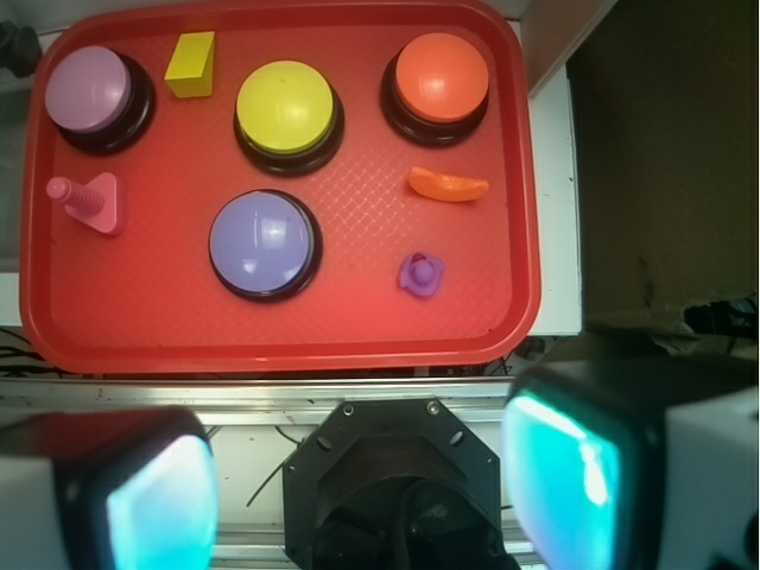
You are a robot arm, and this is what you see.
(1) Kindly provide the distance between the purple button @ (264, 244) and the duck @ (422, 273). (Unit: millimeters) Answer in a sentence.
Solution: Measured in 3D, the distance from the purple button @ (264, 244) to the duck @ (422, 273) is 116mm.
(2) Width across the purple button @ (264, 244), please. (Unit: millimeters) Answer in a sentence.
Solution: Measured across, the purple button @ (264, 244) comes to 81mm.
